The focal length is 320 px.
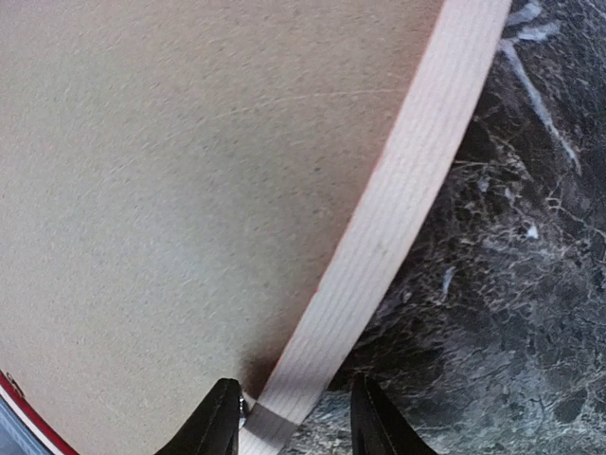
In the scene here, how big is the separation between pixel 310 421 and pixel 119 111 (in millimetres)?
137

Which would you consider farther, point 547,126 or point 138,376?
point 138,376

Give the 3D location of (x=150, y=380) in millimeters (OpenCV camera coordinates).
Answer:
(-60, 64, 116)

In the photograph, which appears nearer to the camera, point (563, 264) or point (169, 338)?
point (563, 264)

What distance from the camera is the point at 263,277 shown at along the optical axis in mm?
98

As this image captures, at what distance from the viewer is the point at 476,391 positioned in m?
0.092

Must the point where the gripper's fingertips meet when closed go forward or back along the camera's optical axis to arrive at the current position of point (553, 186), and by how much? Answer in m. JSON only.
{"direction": "back", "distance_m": 0.017}

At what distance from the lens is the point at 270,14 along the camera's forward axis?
0.281 ft

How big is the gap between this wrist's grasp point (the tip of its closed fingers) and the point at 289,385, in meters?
0.007

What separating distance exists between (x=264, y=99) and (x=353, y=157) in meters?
0.031

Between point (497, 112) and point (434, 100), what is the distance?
0.027m

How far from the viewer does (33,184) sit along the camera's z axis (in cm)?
12.1

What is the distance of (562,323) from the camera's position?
0.264 feet

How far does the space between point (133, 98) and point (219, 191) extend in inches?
1.99

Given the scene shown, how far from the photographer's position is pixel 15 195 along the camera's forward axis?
12.6 centimetres

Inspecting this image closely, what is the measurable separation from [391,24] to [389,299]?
82mm

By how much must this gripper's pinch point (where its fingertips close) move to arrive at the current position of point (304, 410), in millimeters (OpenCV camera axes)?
(3, 4, -5)

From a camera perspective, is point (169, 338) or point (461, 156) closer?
point (461, 156)

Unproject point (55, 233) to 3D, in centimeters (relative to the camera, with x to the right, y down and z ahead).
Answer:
(-10.9, 0.3, 12.0)

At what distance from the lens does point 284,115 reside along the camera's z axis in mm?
90

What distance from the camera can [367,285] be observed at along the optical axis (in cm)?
7.9

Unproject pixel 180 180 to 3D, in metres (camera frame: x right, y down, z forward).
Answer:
(-0.037, -0.016, 0.101)

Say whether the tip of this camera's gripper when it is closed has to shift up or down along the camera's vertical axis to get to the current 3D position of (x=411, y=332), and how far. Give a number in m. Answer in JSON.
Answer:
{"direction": "up", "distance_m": 0.019}

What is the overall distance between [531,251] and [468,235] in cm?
2.3

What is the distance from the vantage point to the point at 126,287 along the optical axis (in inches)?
4.39
